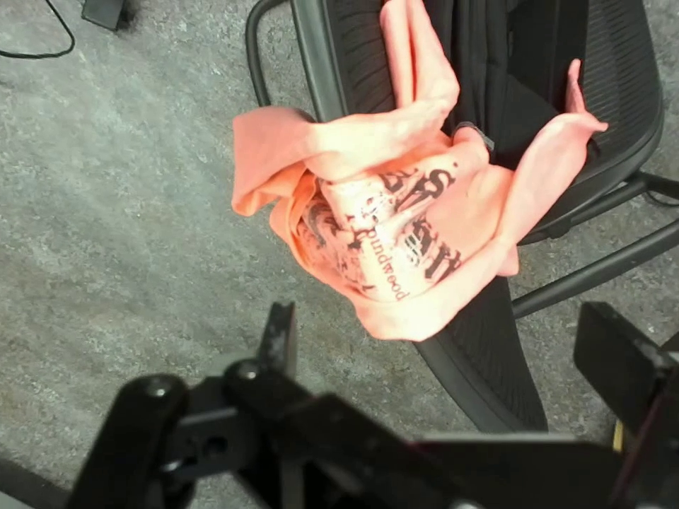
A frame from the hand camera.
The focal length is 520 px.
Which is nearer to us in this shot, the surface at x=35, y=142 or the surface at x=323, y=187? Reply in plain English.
The surface at x=323, y=187 is in front.

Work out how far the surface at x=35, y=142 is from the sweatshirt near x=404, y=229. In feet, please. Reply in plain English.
They're about 3.9 feet apart.

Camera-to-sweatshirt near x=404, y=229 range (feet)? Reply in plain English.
It's 1.1 feet away.

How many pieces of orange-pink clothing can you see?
There is one piece of orange-pink clothing.

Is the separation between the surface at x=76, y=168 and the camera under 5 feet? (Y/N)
Y

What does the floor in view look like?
It is a mottled grey floor.

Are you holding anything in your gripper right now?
No, the gripper doesn't appear to be holding anything.

